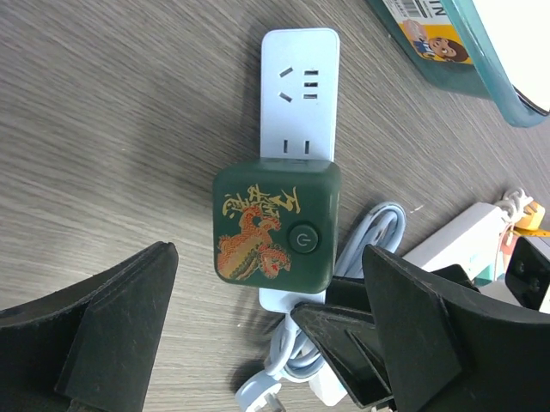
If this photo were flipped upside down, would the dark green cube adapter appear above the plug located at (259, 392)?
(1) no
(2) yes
(1) no
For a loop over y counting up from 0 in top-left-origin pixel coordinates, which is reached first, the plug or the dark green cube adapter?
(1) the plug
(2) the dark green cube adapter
(2) the dark green cube adapter
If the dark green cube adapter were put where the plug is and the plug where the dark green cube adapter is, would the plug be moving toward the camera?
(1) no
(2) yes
(2) yes
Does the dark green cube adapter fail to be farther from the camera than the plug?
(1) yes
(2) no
(1) yes
